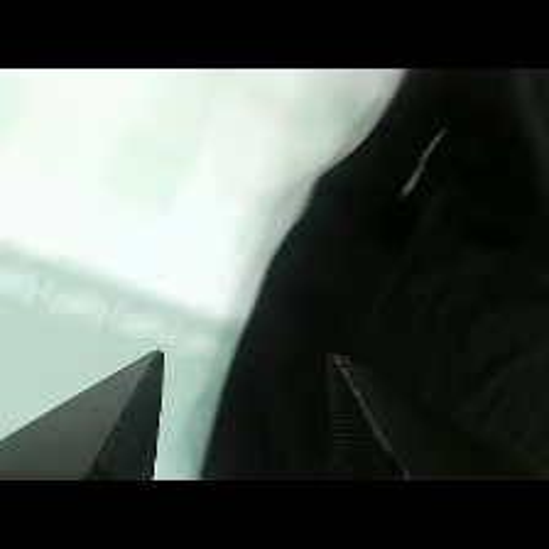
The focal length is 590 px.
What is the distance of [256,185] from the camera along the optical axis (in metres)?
0.32

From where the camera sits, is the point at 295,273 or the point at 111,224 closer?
the point at 111,224

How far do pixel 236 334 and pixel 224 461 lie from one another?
0.255 ft

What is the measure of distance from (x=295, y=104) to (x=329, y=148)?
0.03m

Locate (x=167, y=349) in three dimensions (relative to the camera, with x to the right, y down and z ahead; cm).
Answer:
(-4.7, 3.5, 31.3)

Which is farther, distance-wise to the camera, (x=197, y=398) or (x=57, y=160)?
(x=197, y=398)

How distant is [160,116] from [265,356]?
0.15 metres

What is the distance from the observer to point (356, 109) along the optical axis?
34.5 cm

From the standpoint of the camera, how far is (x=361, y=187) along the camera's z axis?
35.4 cm

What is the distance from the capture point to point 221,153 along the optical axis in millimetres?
306

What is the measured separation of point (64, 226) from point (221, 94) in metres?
0.10

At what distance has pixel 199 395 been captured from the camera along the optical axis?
0.33 m

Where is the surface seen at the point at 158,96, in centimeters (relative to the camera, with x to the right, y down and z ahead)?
(-4.7, -9.0, 28.3)

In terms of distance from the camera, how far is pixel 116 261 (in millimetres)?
290

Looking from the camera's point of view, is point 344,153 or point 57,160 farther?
point 344,153

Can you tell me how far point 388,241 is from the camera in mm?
371

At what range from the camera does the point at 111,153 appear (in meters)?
0.28

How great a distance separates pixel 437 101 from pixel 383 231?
3.46 inches

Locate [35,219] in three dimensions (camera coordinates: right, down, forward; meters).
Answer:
(-0.100, -0.029, 0.266)

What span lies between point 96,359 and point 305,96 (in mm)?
180

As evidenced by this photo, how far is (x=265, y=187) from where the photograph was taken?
325 mm
